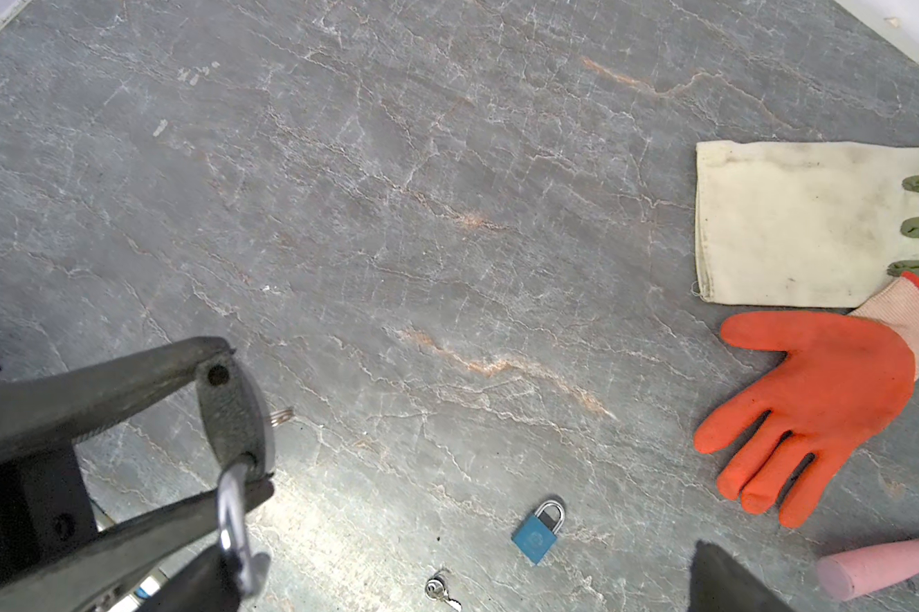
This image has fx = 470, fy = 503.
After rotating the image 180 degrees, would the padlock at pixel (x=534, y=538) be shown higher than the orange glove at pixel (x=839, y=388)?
Yes
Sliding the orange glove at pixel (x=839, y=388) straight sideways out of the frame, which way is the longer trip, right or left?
Left
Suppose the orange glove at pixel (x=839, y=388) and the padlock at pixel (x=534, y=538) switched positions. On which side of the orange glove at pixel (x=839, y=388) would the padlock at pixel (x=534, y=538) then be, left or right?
Right
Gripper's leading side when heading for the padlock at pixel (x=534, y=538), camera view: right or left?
Right
